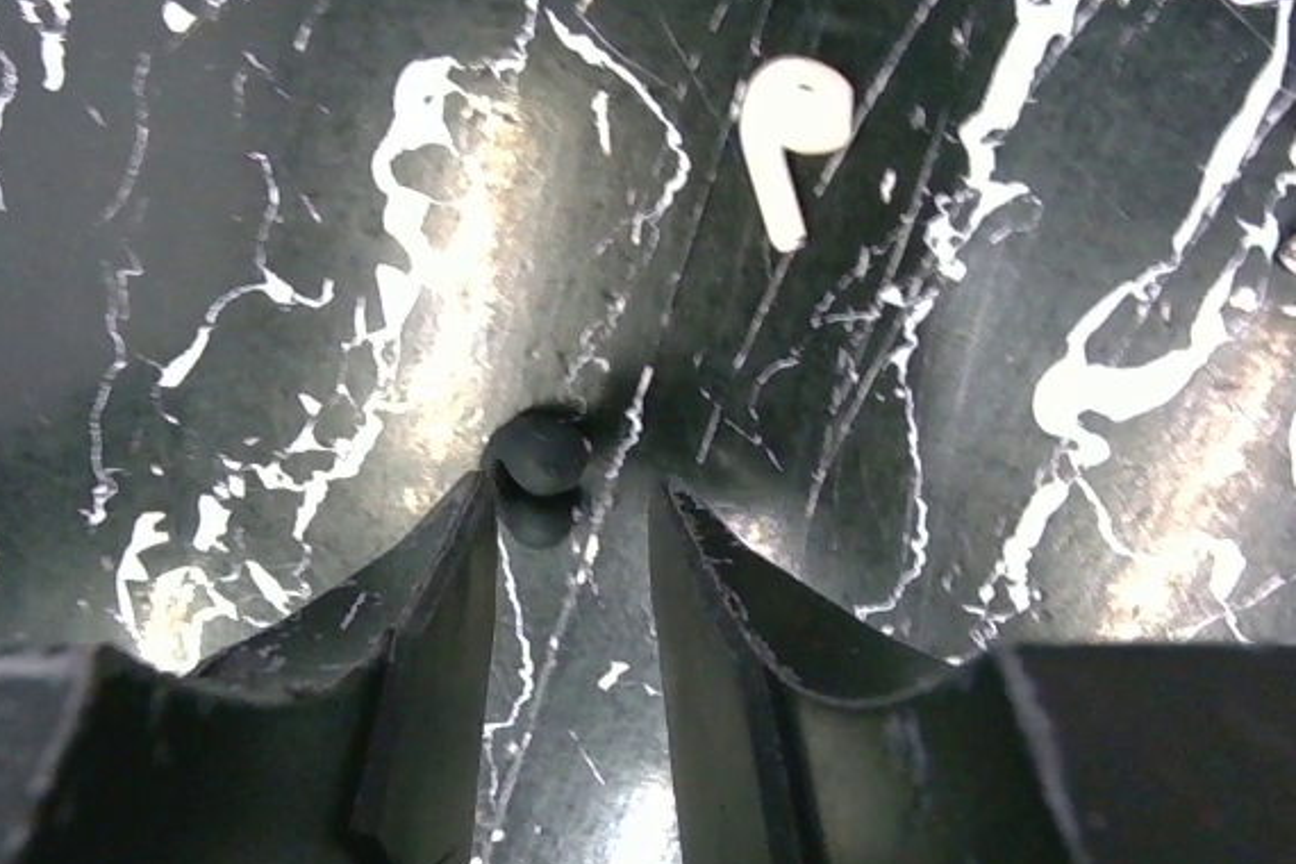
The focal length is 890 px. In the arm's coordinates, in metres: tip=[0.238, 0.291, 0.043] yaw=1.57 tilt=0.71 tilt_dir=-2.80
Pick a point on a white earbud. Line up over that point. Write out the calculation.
White earbud: at (799, 101)
Going straight down, the gripper lands at: (612, 443)
Error right in the image ≈ 0.035 m
Error up in the image ≈ 0.063 m
Image right, in the arm's axes = (cos(yaw), sin(yaw)) = (cos(1.57), sin(1.57)) = (0.001, 1.000)
Image up, in the arm's axes = (-sin(yaw), cos(yaw)) = (-1.000, 0.001)
Move = error right × image right + error up × image up = 0.035 × (0.001, 1.000) + 0.063 × (-1.000, 0.001) = (-0.063, 0.035) m
Target = tip + move = (0.238, 0.291) + (-0.063, 0.035) = (0.175, 0.326) m
Length of the move = √((-0.063)² + 0.035²) = 0.072 m
Lined up to begin with (within 0.02 m)? 0.072 ≥ 0.02, so no
